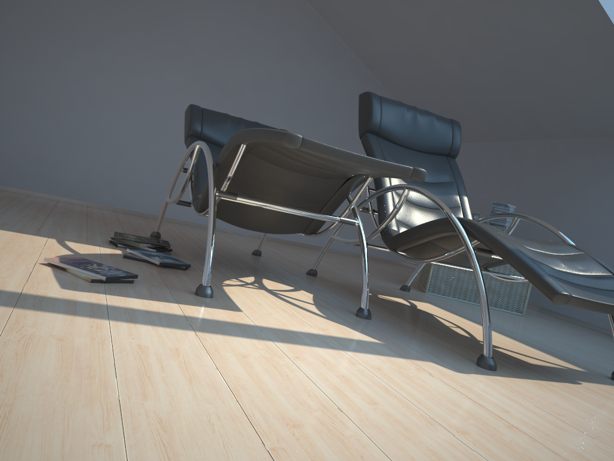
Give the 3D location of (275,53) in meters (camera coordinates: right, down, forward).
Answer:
(-0.32, -1.83, 5.49)

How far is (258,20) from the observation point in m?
5.38

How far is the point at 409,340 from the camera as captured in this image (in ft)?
7.22

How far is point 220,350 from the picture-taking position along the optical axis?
1499 millimetres

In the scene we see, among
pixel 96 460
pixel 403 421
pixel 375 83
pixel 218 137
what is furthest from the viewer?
pixel 375 83

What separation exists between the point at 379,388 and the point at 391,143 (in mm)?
2189

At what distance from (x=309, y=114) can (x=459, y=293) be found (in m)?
2.67

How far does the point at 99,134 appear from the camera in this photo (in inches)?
195

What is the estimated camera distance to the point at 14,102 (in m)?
4.66

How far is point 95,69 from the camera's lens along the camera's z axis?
4.87 metres

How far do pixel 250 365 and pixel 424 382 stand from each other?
21.9 inches

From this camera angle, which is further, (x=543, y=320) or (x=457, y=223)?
(x=543, y=320)

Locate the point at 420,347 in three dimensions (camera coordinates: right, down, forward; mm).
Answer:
(449, 463, 2111)

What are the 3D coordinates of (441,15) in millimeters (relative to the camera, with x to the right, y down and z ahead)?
(1095, -1756, 4344)

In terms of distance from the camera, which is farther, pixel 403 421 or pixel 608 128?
pixel 608 128

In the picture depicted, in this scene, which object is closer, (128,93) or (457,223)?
(457,223)

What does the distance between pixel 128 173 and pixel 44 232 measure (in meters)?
2.28

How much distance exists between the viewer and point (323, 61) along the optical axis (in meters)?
5.70

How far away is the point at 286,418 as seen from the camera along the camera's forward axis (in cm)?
113

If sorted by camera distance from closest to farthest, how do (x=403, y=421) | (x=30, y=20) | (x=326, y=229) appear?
(x=403, y=421)
(x=326, y=229)
(x=30, y=20)

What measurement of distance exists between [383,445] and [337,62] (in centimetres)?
518

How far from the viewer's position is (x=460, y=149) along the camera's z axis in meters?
5.90

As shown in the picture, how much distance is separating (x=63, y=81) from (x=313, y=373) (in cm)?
434
